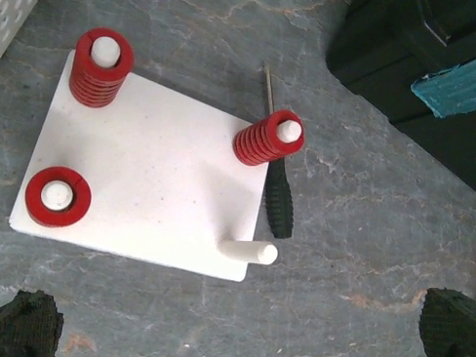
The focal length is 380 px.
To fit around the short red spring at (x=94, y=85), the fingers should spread 1.2 inches.
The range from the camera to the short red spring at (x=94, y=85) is 8.6 inches.
